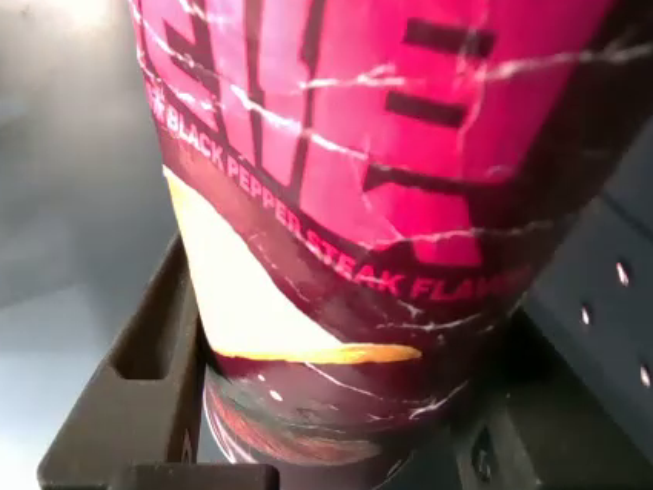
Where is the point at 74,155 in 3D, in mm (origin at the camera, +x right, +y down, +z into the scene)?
(-131, -47, 252)

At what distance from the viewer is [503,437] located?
0.267ft

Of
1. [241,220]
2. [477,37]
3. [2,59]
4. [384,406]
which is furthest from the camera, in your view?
[2,59]

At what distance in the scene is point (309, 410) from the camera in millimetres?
85

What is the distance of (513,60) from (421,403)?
0.059 m

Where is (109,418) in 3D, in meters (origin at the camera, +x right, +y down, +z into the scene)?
(-0.032, 0.026, 0.071)

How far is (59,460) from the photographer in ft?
0.213

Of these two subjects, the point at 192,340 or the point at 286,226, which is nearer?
the point at 286,226

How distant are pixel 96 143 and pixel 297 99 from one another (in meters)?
0.245

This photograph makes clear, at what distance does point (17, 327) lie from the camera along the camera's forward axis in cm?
20.1

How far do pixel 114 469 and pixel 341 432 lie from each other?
39 millimetres

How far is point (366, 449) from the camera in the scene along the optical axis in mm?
95

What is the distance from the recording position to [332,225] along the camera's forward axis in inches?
2.18

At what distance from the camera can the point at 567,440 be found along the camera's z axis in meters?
0.077

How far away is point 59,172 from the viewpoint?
246 mm

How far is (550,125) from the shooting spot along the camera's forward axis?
1.83 inches

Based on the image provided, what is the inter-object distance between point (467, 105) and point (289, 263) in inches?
1.11

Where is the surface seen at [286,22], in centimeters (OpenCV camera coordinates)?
(-0.3, -1.8, 4.1)

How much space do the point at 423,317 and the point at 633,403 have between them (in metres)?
0.169

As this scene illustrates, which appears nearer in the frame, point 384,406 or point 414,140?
point 414,140

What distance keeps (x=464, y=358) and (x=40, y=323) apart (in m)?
0.190

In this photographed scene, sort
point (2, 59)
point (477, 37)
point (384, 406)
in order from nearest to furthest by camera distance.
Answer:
1. point (477, 37)
2. point (384, 406)
3. point (2, 59)
